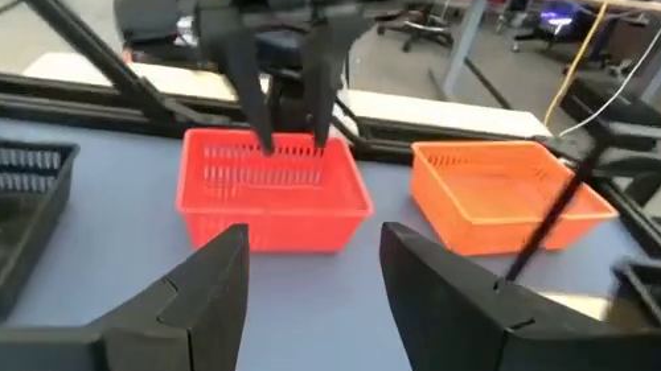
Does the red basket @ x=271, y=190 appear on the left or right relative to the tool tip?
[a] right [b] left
b

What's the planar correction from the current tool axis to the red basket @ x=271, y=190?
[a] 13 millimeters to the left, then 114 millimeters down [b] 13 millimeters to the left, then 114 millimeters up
a

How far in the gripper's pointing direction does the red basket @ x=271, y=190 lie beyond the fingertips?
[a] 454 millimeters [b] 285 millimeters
b

